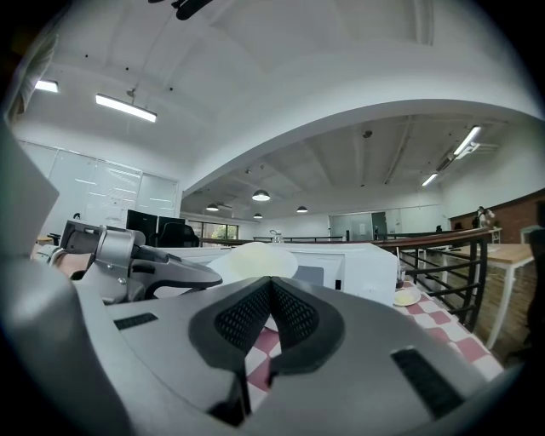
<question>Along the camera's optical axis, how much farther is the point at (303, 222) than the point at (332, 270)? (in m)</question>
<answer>5.66</answer>
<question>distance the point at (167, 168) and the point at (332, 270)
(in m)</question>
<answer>3.85</answer>
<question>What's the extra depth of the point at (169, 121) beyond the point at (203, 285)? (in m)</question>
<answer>2.07</answer>
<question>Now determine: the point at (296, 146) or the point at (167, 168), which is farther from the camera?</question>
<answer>point at (296, 146)</answer>
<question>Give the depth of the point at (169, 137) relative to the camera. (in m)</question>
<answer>2.50</answer>
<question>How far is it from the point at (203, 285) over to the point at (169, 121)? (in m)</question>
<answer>4.05</answer>
